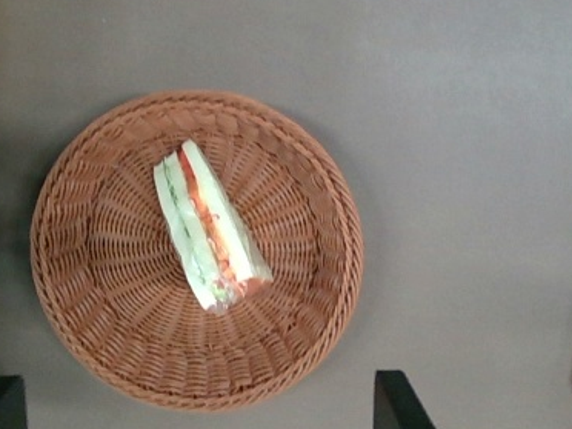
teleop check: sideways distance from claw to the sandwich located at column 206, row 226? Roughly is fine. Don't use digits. Four centimetres left
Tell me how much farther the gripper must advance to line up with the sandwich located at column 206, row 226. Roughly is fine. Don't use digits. Thirty-one centimetres
